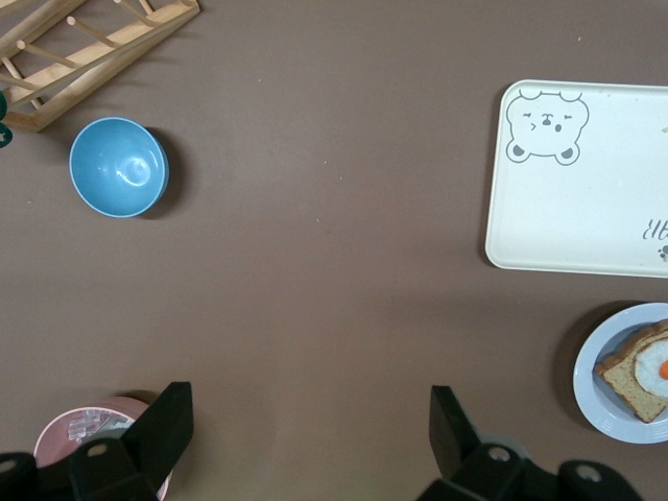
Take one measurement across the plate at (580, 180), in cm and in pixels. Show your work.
Actual size ≈ 26.9 cm
Edge pixels: (576, 271), (586, 83)
Apparent size = √((586 − 576)² + (271 − 83)²) = 188 px
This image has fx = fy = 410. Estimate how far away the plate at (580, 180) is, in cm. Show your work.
Depth = focal length × actual size ÷ apparent size = 410 × 26.9 ÷ 188 = 58.7 cm
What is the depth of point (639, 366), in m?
0.577
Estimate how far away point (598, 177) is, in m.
0.580
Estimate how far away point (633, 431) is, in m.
0.610
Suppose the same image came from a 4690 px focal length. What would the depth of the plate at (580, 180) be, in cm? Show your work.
Depth = focal length × actual size ÷ apparent size = 4690 × 26.9 ÷ 188 = 671.1 cm
